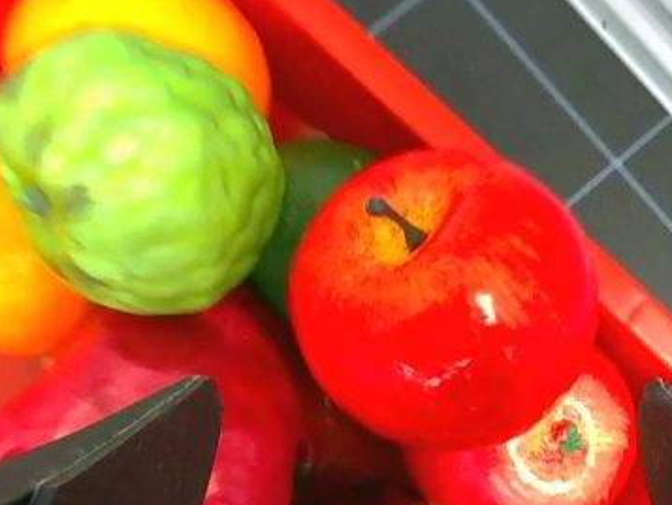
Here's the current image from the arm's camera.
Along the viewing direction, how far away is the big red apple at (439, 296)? 6.5 inches
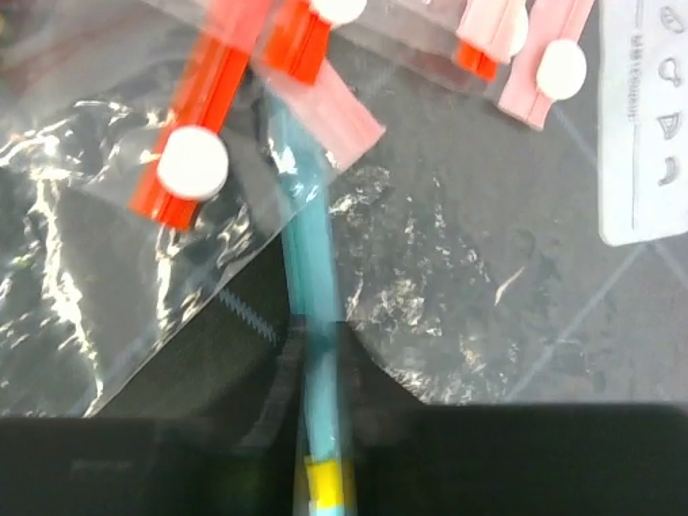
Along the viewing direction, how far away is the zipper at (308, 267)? 5.8 inches
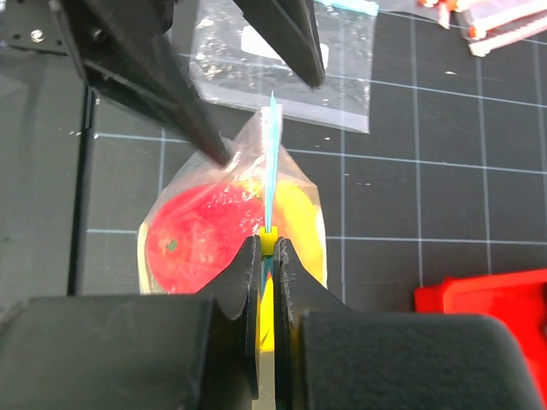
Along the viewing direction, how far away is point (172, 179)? 15.1 inches
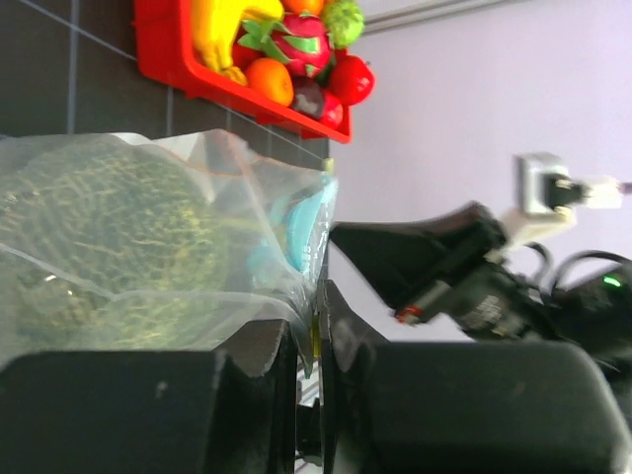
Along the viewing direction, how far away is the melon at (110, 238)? 7.0 inches
